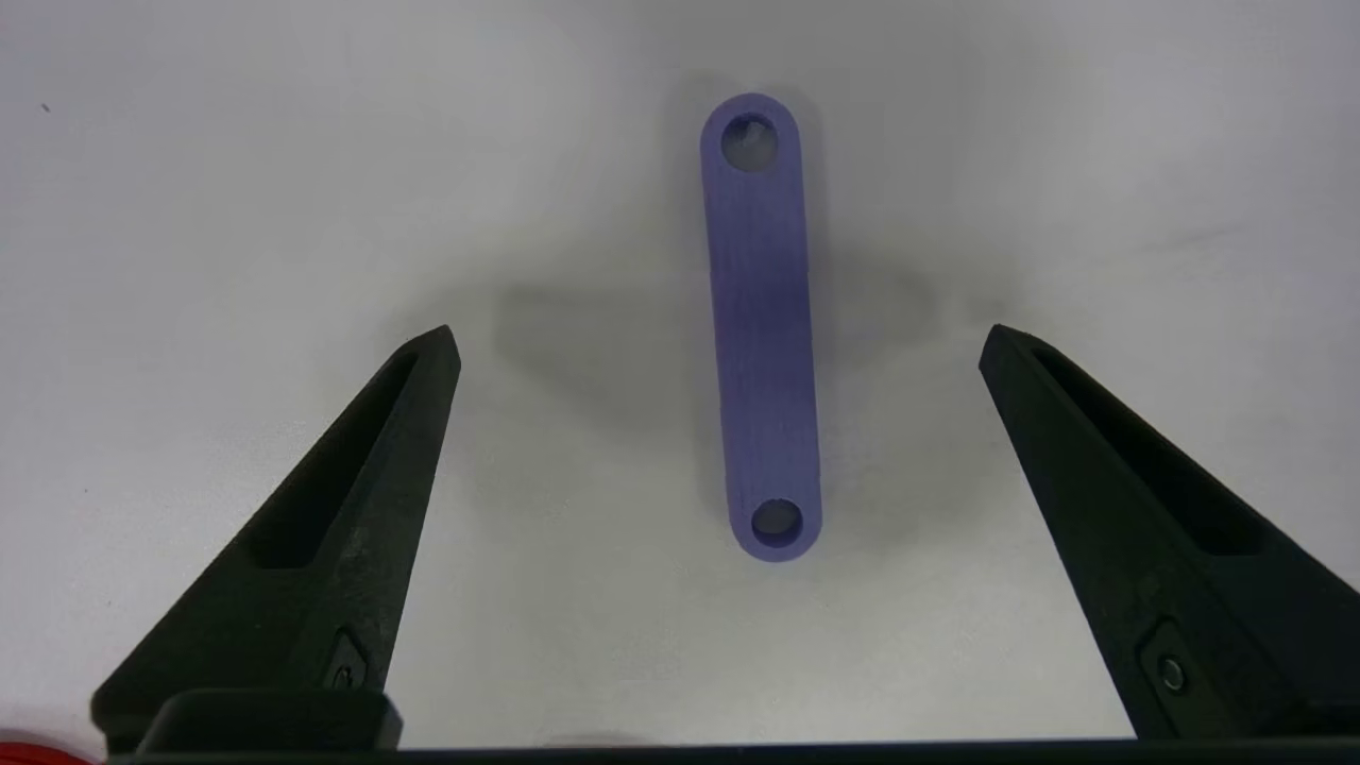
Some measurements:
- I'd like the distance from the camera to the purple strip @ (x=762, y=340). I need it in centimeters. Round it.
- ~13 centimeters
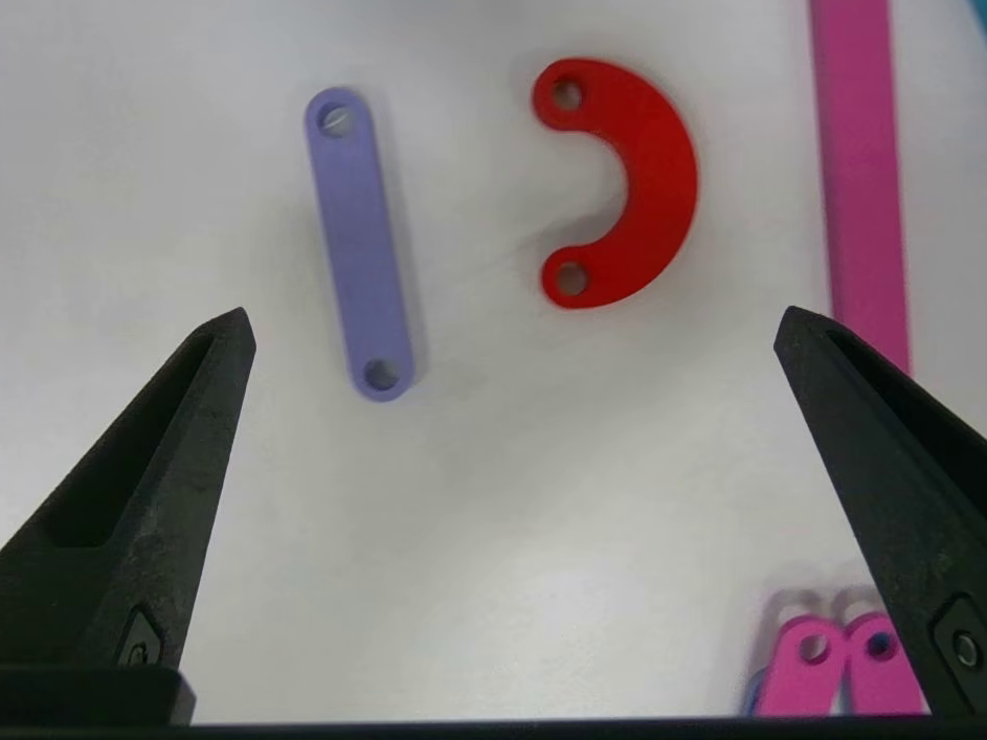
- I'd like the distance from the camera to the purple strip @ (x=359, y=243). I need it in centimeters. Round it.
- ~19 centimeters
